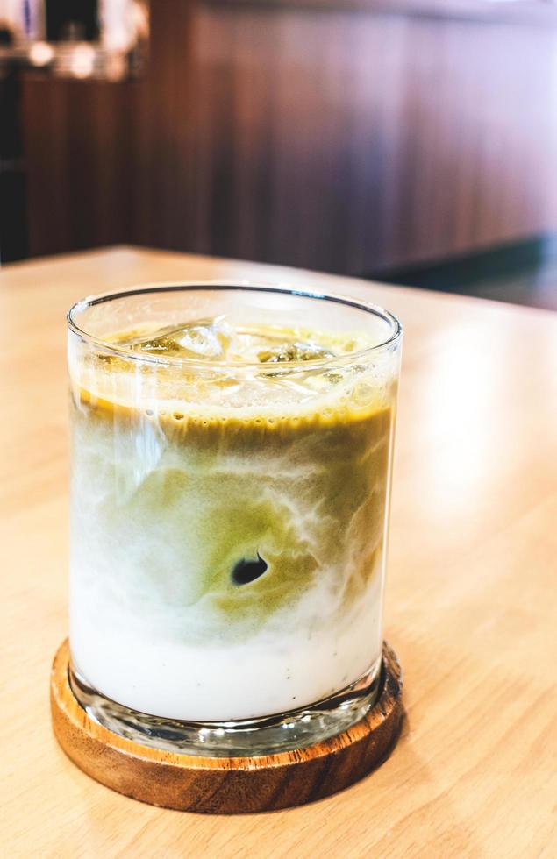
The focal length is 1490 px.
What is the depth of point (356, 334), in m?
0.402
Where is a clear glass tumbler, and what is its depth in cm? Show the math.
Pixel: (230, 514)
Edge pixels: (223, 752), (233, 286)
Apparent size = sqrt((233 - 223)^2 + (752 - 286)^2) = 466 px
Actual size: about 11.4 cm
Depth = focal length * actual size / apparent size = 1490 * 11.4 / 466 = 36.5 cm
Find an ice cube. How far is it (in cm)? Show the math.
Pixel: (188, 340)
Edge pixels: (127, 344), (230, 337)
Apparent size = sqrt((230 - 127)^2 + (344 - 337)^2) = 103 px
Actual size: about 2.6 cm
Depth = focal length * actual size / apparent size = 1490 * 2.6 / 103 = 37.6 cm
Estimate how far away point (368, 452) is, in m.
0.368
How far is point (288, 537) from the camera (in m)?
0.357
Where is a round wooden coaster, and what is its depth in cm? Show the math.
Pixel: (226, 772)
Edge pixels: (68, 756), (384, 756)
Apparent size = 384 - 68 = 316 px
Actual size: about 7.9 cm
Depth = focal length * actual size / apparent size = 1490 * 7.9 / 316 = 37.2 cm
